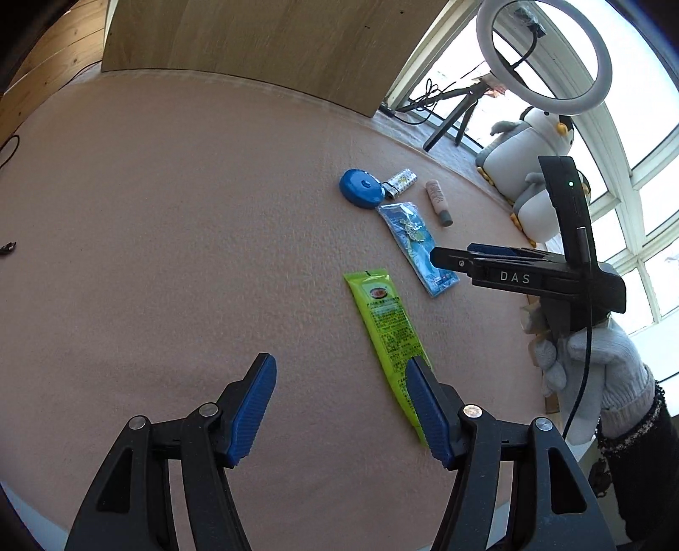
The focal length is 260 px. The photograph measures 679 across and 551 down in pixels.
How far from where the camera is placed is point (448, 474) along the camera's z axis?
0.17 meters

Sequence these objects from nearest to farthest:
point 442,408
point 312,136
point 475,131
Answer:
point 442,408
point 312,136
point 475,131

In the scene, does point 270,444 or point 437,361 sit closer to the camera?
point 270,444

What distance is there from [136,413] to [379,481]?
0.564 feet

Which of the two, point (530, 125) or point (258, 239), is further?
point (530, 125)

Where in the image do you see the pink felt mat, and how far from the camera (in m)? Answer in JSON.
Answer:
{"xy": [170, 233], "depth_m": 0.164}

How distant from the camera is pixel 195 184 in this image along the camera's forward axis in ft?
0.62

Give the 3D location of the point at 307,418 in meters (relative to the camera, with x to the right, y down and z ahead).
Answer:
(-0.022, 0.084, 0.155)

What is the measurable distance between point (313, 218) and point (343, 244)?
36 mm

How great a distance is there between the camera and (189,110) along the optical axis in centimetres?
22.2

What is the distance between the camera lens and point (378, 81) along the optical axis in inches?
12.72

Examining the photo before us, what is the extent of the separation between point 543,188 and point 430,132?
27.7cm

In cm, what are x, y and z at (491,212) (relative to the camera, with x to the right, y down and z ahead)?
(28.7, -14.7, 42.4)

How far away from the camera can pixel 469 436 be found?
0.06 m

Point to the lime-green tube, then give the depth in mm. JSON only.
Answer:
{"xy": [388, 335], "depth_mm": 198}

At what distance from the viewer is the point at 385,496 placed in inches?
5.82

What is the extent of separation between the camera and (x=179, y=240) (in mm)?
165

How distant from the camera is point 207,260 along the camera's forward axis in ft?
0.56

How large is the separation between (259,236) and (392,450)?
0.640ft
